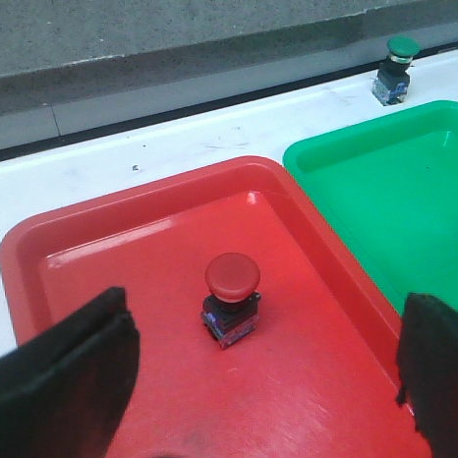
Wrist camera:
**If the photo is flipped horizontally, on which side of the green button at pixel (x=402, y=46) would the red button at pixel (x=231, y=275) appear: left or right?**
right

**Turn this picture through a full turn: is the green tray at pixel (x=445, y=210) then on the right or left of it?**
right

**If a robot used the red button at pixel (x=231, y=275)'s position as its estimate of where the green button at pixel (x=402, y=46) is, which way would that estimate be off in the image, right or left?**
left

